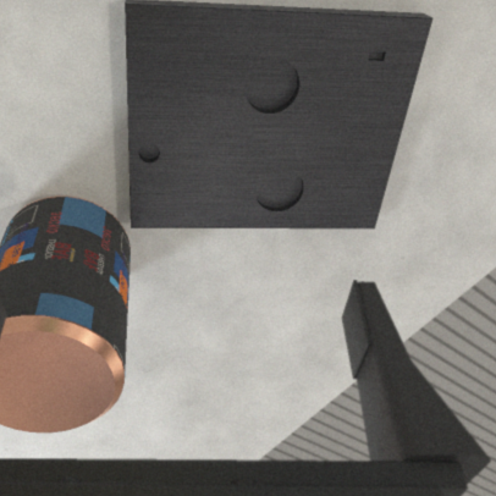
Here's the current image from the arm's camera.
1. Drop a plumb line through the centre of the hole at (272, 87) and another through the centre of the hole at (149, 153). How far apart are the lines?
7.2 cm
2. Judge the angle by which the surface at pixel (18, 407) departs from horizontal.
0°
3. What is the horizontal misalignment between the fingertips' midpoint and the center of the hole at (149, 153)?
2.7 cm
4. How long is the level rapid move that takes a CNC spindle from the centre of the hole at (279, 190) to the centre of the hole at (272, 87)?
6.0 cm
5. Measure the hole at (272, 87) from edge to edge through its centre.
2.8 cm
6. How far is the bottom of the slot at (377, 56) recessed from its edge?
0.4 cm
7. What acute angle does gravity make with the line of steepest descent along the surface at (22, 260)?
0°
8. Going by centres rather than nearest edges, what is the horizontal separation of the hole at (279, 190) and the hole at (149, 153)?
7.6 cm
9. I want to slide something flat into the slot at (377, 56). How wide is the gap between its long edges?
0.4 cm
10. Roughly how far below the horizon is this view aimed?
54°
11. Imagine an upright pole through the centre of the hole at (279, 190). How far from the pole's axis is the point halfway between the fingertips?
8.2 cm
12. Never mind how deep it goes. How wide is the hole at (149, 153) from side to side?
1.1 cm
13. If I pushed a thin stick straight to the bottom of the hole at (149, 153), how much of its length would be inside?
0.5 cm
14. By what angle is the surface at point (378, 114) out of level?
0°
